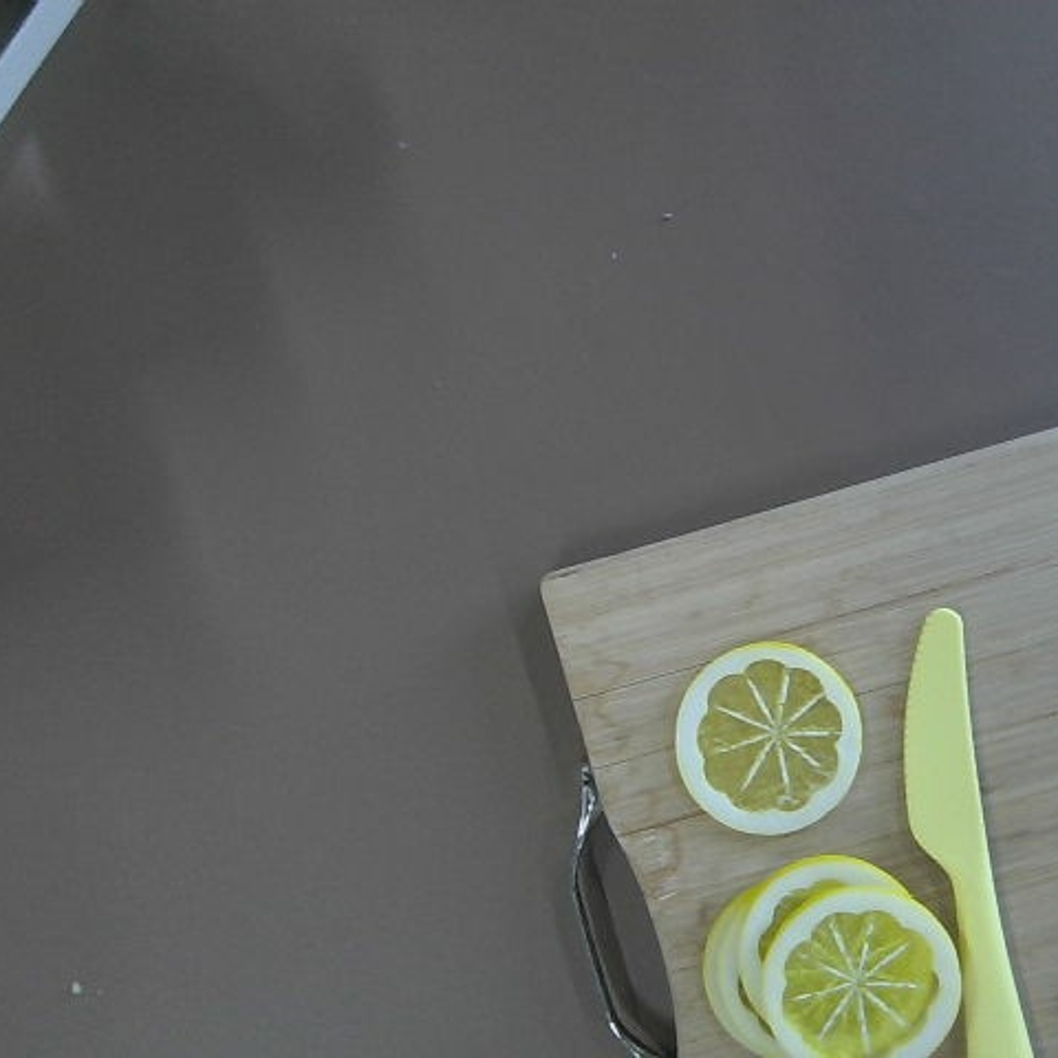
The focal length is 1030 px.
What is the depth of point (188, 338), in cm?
34.0
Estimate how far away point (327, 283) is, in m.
0.341
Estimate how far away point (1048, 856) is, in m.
0.320
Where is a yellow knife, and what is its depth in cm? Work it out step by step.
Position in the image: (942, 781)
Endpoints: (919, 843), (985, 833)
Apparent size = sqrt((985 - 919)^2 + (843 - 833)^2) = 67 px
Real size ≈ 2.0 cm
Depth = focal length * real size / apparent size = 1030 * 2.0 / 67 = 30.7 cm
